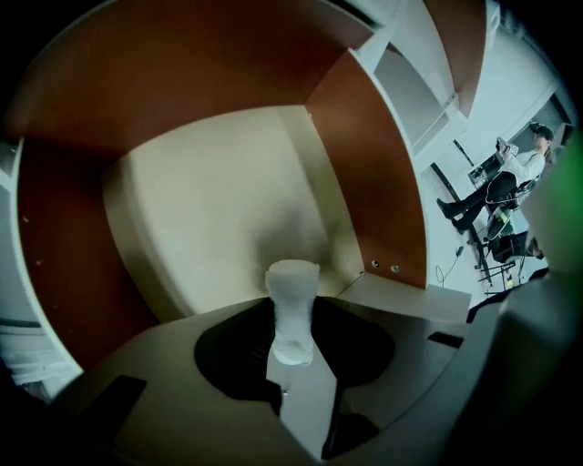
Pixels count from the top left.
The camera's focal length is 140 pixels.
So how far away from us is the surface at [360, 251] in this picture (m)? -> 0.191 meters
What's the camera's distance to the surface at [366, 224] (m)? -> 0.161 meters
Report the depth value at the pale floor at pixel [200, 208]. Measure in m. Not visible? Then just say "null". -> 0.127 meters
